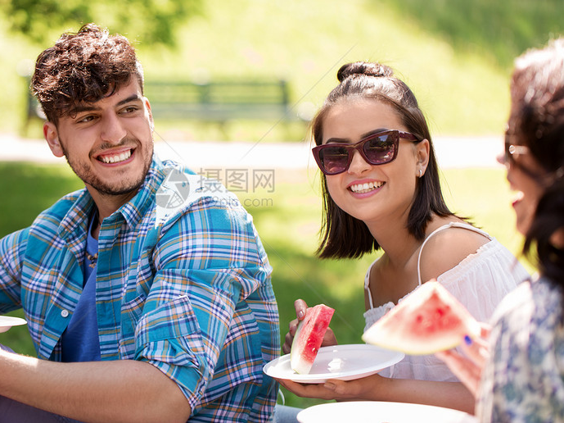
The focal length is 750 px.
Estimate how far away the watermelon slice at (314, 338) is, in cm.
275.6
